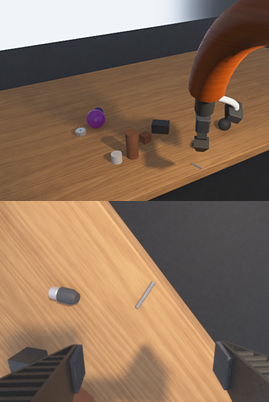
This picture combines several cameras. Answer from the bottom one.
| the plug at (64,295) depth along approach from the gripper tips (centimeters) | 13.4 |
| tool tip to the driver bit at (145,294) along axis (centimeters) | 11.7 |
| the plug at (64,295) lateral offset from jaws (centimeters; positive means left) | +8.6 |
